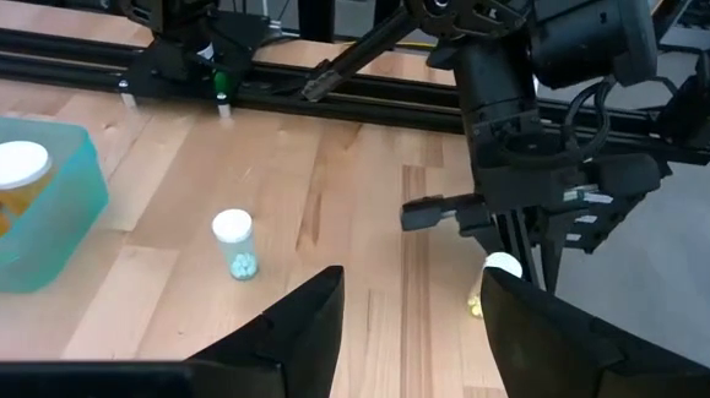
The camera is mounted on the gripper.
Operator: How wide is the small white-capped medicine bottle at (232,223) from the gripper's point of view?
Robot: Somewhere near 0.9 in.
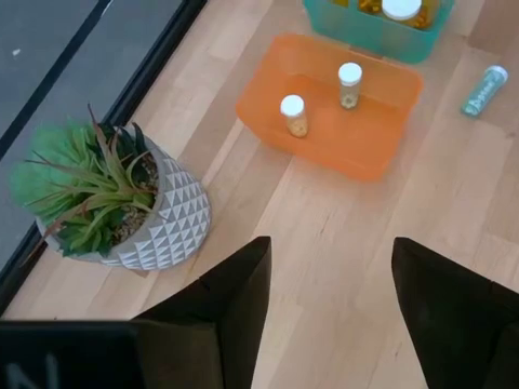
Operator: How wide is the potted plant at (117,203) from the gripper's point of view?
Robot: Somewhere near 4.8 in.
